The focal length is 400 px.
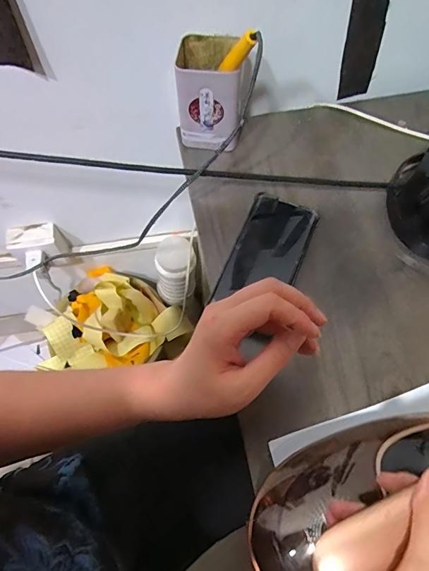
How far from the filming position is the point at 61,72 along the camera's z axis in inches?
19.01

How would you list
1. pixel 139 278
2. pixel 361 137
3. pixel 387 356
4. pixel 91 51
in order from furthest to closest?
1. pixel 139 278
2. pixel 361 137
3. pixel 91 51
4. pixel 387 356

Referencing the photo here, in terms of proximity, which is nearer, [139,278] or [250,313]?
[250,313]

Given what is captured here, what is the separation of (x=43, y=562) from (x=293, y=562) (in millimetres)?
178

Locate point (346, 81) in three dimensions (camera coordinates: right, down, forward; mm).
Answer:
(180, -280, 554)

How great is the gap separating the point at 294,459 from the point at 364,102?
1.633ft

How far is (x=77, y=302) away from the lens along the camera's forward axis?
2.991 ft

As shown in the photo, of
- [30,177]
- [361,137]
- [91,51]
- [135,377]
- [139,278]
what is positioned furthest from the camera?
[139,278]

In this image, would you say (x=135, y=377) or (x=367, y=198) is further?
(x=367, y=198)

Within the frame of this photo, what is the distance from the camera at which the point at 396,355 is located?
418 millimetres

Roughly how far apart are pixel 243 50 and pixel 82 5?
19.2 cm

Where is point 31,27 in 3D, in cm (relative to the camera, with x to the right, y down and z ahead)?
(-19.3, -27.2, 42.6)

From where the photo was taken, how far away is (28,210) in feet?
2.293

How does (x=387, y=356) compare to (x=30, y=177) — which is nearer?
(x=387, y=356)

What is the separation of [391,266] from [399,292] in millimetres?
32

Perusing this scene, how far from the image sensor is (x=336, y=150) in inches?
21.10

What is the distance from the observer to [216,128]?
1.605 feet

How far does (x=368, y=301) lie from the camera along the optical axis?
17.41 inches

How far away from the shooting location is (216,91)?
1.464 ft

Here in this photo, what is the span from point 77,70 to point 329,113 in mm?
336

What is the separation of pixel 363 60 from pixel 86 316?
0.682 meters

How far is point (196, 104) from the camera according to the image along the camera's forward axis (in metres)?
0.462

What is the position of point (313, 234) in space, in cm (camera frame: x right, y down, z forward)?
(11.6, -6.0, 47.1)
